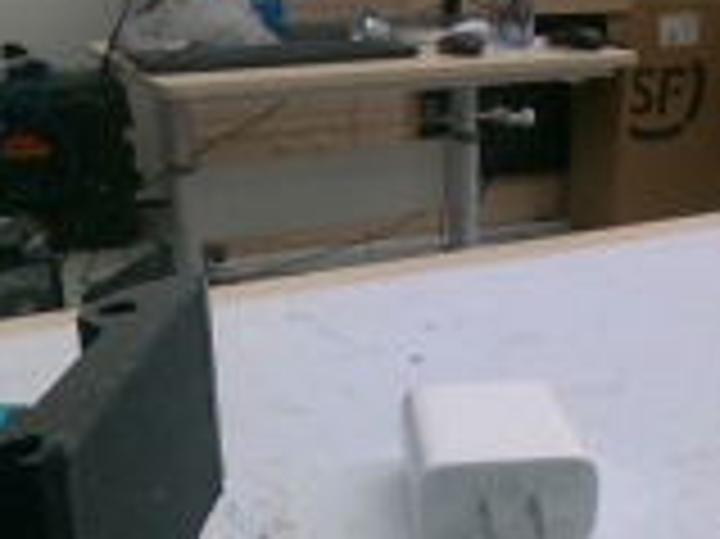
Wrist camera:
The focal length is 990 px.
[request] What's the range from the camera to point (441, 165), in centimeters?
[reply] 210.2 cm
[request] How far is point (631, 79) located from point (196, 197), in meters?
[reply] 1.298 m
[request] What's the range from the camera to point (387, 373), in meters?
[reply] 0.365 m
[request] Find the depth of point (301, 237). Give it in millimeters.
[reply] 2271 mm
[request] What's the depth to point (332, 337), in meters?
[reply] 0.402 m
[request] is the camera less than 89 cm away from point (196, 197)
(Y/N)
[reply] N
